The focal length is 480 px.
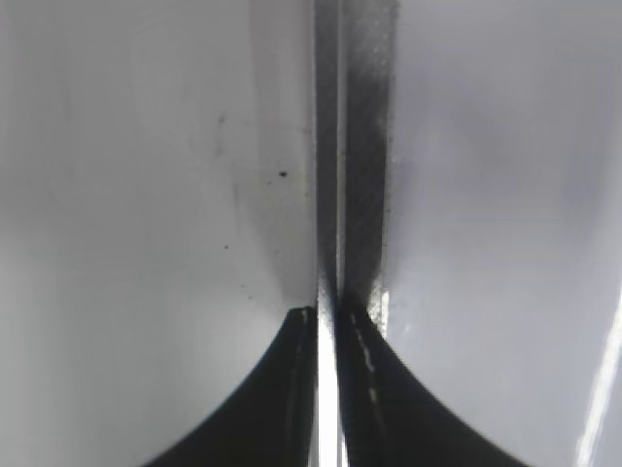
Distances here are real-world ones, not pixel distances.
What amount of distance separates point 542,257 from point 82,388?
0.126m

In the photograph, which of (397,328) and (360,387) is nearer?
(360,387)

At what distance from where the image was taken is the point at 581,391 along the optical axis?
13.0 cm

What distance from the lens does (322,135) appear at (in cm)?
10.4

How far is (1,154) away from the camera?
10.6cm

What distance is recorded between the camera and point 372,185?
108 millimetres

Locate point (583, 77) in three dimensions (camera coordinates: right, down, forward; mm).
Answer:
(56, -29, 99)

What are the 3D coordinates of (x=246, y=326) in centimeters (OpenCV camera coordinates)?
(-1.7, 2.8, 12.3)

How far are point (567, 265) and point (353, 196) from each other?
0.055 metres

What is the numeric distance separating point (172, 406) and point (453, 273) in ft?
0.279

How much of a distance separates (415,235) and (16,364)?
110mm

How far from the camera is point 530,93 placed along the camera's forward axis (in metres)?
0.100

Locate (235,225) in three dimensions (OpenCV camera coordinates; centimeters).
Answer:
(-1.8, 0.2, 11.2)

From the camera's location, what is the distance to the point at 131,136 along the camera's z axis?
0.105 m

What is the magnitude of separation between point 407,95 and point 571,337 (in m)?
0.076

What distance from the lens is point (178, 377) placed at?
0.131m

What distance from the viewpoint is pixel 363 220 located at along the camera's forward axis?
0.111 meters

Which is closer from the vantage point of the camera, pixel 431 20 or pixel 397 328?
pixel 431 20

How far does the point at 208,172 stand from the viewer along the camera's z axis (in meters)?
0.108

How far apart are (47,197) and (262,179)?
0.050 metres
